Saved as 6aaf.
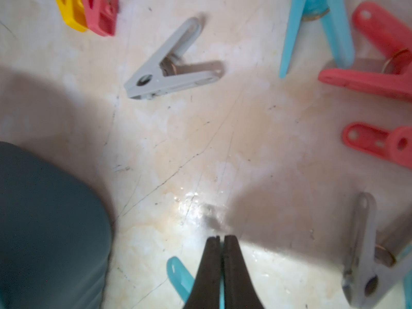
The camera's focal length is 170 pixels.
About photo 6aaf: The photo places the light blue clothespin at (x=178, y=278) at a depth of 12.8 centimetres.
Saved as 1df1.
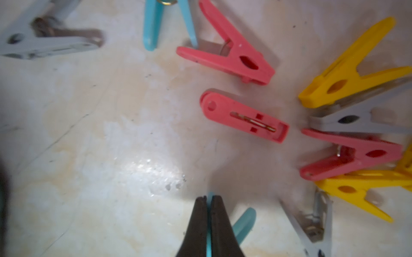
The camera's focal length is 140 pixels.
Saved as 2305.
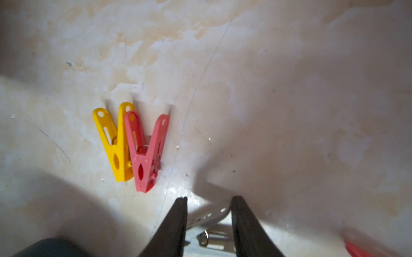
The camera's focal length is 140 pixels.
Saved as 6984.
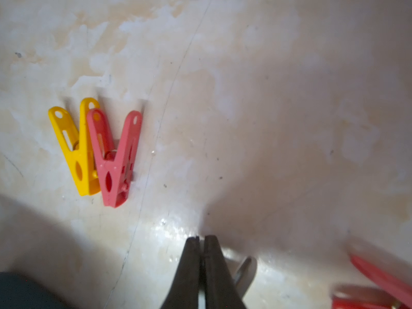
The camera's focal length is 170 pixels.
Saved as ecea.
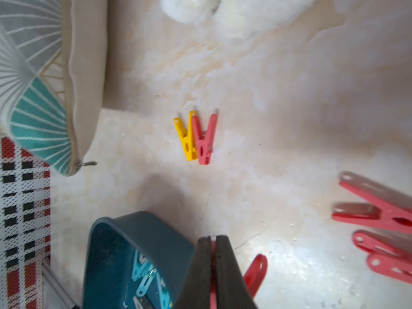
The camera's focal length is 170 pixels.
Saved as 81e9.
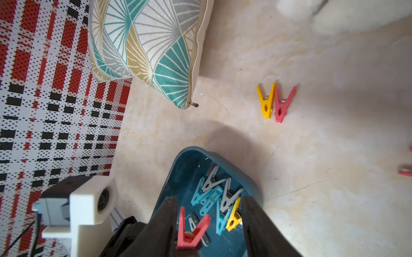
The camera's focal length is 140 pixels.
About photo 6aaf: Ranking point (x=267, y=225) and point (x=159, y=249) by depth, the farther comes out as point (x=159, y=249).
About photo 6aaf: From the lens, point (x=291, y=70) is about 8.6 centimetres away.
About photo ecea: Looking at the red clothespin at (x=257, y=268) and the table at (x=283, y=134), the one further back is the table.
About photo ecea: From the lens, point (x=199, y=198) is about 22.0 centimetres away.
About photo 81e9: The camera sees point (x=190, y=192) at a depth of 30.8 centimetres.
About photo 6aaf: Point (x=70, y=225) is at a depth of 10.5 centimetres.
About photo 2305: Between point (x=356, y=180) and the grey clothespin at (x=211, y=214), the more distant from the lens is the grey clothespin at (x=211, y=214).
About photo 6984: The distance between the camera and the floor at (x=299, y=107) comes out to 8.7 centimetres.
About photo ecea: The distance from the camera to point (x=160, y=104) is 24.8 centimetres.
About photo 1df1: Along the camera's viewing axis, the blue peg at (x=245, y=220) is 10.7 centimetres out.
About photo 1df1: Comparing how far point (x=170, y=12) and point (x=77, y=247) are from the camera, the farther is point (x=77, y=247).
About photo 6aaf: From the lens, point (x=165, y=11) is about 10.4 centimetres away.
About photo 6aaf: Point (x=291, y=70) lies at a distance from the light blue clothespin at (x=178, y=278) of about 14.6 centimetres.
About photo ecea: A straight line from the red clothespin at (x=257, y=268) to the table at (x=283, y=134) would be 11.8 centimetres long.
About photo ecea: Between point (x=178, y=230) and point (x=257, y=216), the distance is 11.7 centimetres.
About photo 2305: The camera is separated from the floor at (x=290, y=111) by 8.6 centimetres.
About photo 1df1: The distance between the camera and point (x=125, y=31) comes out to 9.1 centimetres.
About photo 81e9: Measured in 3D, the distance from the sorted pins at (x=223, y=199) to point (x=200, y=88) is 22.0 centimetres.
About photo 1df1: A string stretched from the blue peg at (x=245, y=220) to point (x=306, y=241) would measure 4.3 centimetres.
